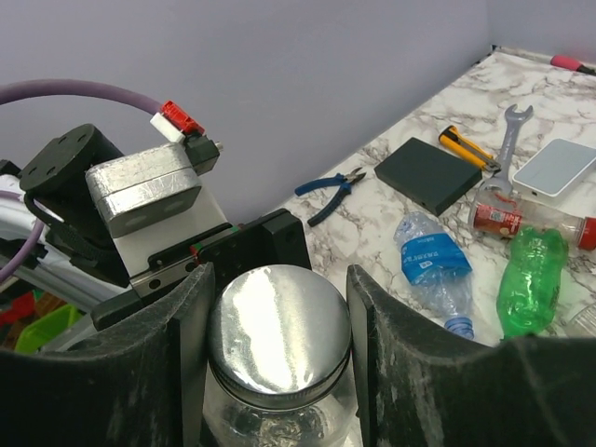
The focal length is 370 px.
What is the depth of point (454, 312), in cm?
45.3
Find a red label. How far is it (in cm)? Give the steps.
Location: (491, 219)
Edges: (494, 233), (500, 209)
Apparent span = √((500 - 494)² + (233 - 209)²) = 25 px
Real span ≈ 3.3 cm
Distance from the camera = focal length × real span / apparent span = 370 × 3.3 / 25 = 48.8 cm
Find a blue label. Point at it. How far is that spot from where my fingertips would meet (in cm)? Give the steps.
Where the fingertips would meet: at (286, 274), depth ≈ 14.9 cm
Blue label: at (426, 251), depth ≈ 51.4 cm
Forward = object depth - fingertip depth = 51.4 - 14.9 = 36.5 cm
Right of the fingertips ≈ 18.3 cm
Down from the fingertips ≈ 1.7 cm
Straight-line distance = √(forward² + right² + down²) = √(36.5² + 18.3² + 1.7²) = 40.9 cm
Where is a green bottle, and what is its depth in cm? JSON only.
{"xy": [531, 283], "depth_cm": 41.0}
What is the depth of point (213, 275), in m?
0.140
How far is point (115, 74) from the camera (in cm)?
56.5
